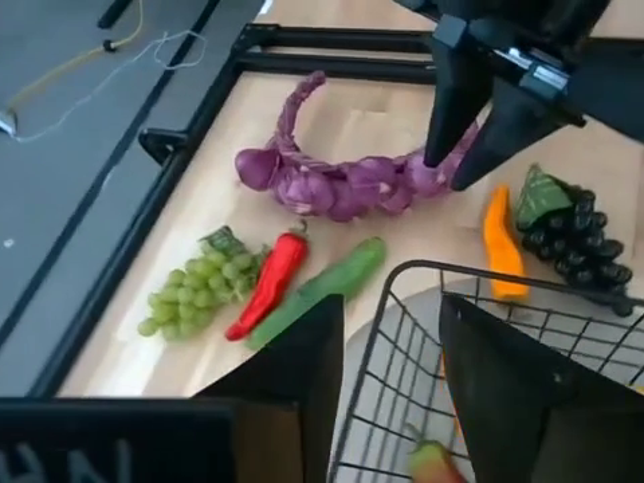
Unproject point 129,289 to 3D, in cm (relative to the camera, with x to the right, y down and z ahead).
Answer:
(-23.2, 5.8, 53.9)

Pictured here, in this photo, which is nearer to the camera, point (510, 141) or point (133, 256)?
point (510, 141)

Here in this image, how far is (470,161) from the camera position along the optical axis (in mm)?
284

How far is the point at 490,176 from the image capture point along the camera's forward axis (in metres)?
0.466

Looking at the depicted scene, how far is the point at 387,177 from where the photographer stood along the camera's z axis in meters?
0.409

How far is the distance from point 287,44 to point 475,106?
47.7 centimetres

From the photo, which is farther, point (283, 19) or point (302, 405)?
point (283, 19)

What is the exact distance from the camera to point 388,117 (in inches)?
21.88

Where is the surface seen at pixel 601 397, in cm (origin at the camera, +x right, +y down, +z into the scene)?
(3.9, 2.2, 5.8)

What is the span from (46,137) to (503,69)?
2.503 meters

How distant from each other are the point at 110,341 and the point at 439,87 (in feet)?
1.464

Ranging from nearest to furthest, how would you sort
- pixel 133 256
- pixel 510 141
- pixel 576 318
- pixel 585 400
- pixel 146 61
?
pixel 585 400, pixel 510 141, pixel 576 318, pixel 133 256, pixel 146 61

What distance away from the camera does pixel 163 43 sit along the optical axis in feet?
7.881

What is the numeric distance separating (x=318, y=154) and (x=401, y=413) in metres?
0.326

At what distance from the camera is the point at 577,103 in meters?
0.203

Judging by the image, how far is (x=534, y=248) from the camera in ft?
1.241

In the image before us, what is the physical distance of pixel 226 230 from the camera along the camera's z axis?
500mm

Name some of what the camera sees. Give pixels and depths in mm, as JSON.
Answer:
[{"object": "carrot", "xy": [498, 243], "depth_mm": 397}]
